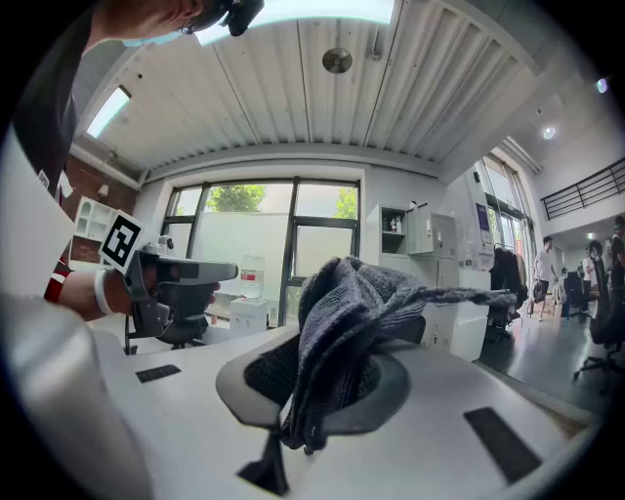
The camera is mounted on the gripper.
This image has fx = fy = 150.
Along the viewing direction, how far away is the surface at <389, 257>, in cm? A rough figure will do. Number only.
124
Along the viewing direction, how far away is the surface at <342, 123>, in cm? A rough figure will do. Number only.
152
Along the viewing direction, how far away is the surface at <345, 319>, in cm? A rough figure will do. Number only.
7
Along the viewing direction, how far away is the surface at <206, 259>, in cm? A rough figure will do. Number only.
213
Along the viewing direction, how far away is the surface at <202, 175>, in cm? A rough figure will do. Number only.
206
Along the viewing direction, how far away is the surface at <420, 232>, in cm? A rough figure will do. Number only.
114
